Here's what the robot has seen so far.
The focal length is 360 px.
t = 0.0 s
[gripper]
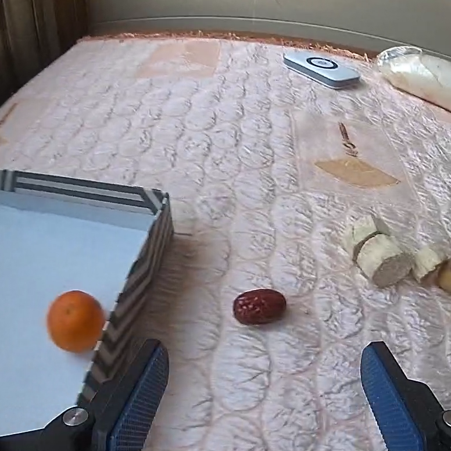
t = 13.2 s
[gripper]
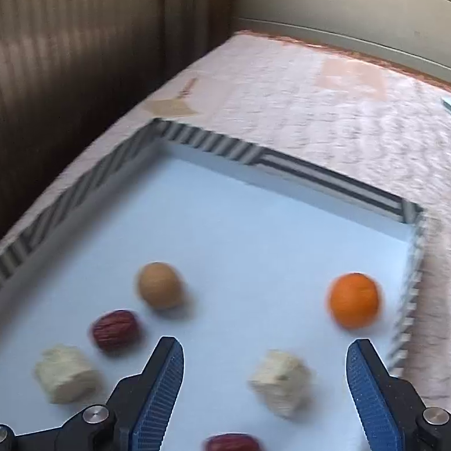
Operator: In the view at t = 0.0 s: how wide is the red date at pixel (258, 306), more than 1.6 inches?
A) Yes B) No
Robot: B
